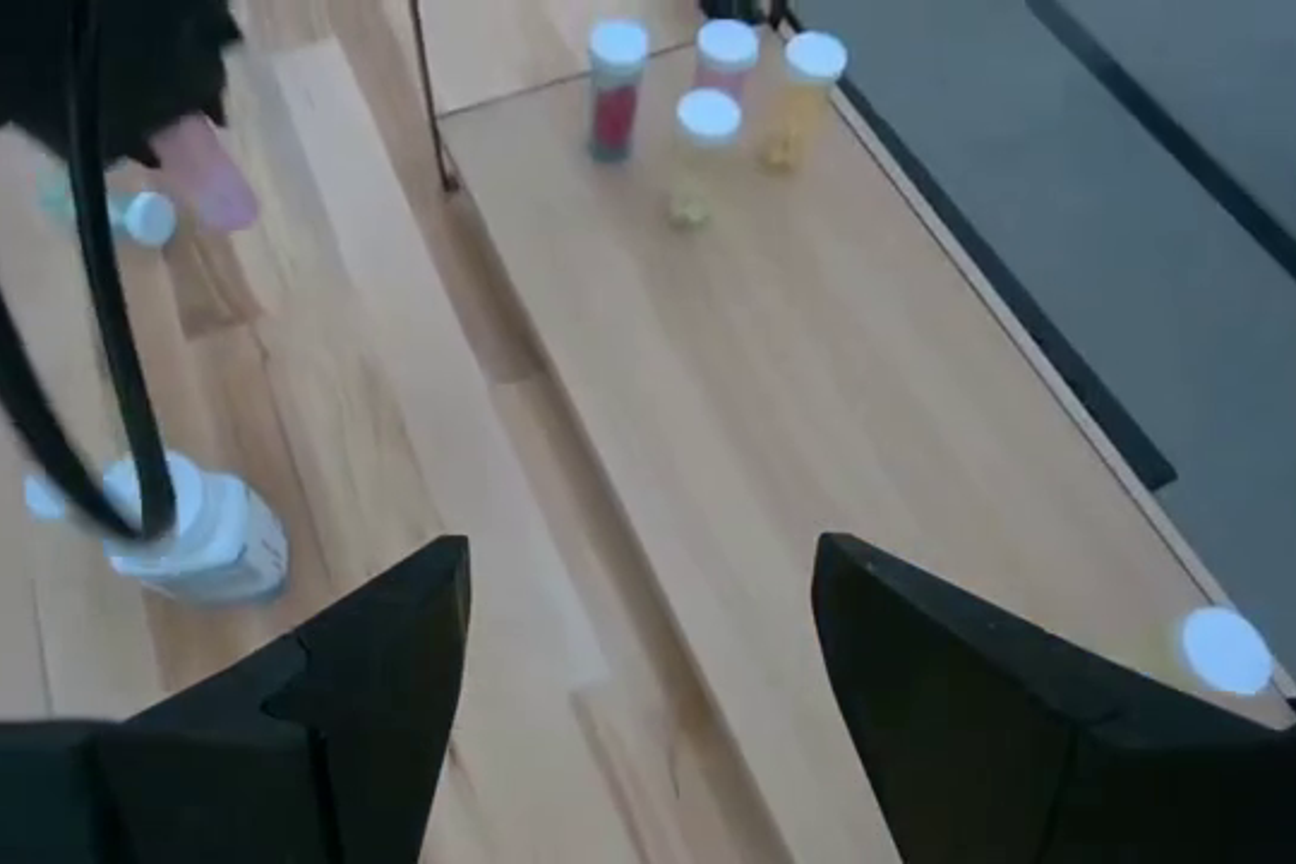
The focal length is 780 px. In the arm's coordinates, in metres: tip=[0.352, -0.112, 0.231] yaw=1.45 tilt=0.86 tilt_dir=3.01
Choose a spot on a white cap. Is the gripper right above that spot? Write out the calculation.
White cap: pixel (704, 109)
Spot straight below the gripper: (597, 761)
Error right in the picture: about 0.041 m
Error up in the picture: about 0.237 m
Picture right, in the arm's axes = (cos(yaw), sin(yaw)) = (cos(1.45), sin(1.45)) = (0.121, 0.993)
Picture up, in the arm's axes = (-sin(yaw), cos(yaw)) = (-0.993, 0.121)
Move = error right * picture right + error up * picture up = 0.041 * (0.121, 0.993) + 0.237 * (-0.993, 0.121) = (-0.230, 0.069) m
Target = tip + move = (0.352, -0.112) + (-0.230, 0.069) = (0.122, -0.043) m
Distance to move = sqrt((-0.230)^2 + 0.069^2) = 0.240 m
Lined up (within 0.02 m)? 0.240 >= 0.02, so no
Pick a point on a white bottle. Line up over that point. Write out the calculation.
White bottle: pixel (214, 565)
Spot straight below the gripper: (597, 761)
Error right in the picture: about -0.143 m
Error up in the picture: about 0.058 m
Picture right, in the arm's axes = (cos(yaw), sin(yaw)) = (cos(1.45), sin(1.45)) = (0.121, 0.993)
Picture up, in the arm's axes = (-sin(yaw), cos(yaw)) = (-0.993, 0.121)
Move = error right * picture right + error up * picture up = -0.143 * (0.121, 0.993) + 0.058 * (-0.993, 0.121) = (-0.075, -0.135) m
Target = tip + move = (0.352, -0.112) + (-0.075, -0.135) = (0.277, -0.247) m
Distance to move = sqrt((-0.075)^2 + (-0.135)^2) = 0.154 m
Lined up before moving (within 0.02 m)? 0.154 >= 0.02, so no
